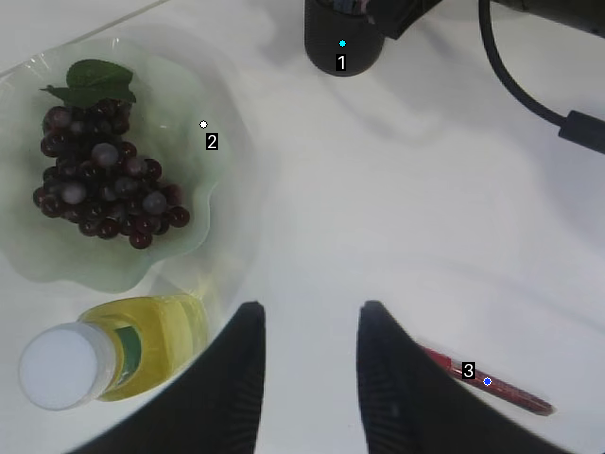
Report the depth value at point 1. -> 41.0 centimeters.
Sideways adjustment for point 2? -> Left: 9.3 centimeters.
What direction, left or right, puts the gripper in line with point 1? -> Right.
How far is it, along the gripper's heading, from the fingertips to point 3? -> 22.9 centimeters.
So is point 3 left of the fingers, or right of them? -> Right.
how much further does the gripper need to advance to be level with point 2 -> 31.2 centimeters.
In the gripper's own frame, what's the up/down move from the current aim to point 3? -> Down: 21.3 centimeters.
